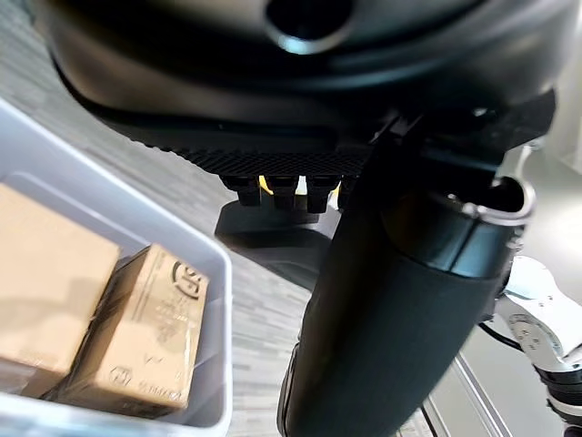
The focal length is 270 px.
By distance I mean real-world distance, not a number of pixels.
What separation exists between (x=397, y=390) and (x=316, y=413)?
0.026 metres

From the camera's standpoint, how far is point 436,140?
0.179ft

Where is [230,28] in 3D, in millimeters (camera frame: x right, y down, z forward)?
(-10, -28, 38)

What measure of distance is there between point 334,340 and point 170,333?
0.472 metres

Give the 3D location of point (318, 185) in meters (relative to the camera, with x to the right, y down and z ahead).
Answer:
(0.007, -0.022, 0.132)

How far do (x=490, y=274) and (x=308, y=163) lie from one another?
0.054 metres

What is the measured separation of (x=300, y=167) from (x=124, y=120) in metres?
0.050

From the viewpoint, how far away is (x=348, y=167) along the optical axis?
0.085m

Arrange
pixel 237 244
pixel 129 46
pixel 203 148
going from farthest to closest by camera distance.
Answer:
1. pixel 237 244
2. pixel 203 148
3. pixel 129 46

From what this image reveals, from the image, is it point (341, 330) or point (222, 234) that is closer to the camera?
point (341, 330)

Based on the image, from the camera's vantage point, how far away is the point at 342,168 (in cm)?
8.7

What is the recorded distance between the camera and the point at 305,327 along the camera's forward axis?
8.3cm

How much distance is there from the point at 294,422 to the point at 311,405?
17mm

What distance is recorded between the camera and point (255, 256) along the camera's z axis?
24.6 cm

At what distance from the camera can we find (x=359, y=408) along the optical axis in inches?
2.79

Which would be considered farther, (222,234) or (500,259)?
(222,234)

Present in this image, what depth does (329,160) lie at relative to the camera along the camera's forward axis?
3.06 inches

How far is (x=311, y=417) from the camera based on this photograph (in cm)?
8.0

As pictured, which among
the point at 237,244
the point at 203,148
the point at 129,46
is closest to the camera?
the point at 129,46

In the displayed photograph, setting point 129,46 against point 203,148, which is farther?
point 203,148

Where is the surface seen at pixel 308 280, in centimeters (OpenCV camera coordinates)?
(0.4, 4.6, 24.9)

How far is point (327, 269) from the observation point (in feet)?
0.235

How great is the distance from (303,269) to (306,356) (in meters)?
0.160
